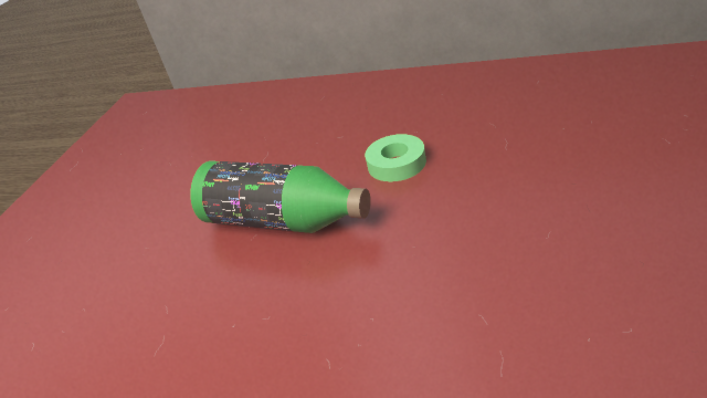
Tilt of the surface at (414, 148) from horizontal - 0°
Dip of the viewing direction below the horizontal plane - 36°
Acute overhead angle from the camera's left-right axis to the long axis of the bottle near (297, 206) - 21°
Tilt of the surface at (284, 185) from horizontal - 28°
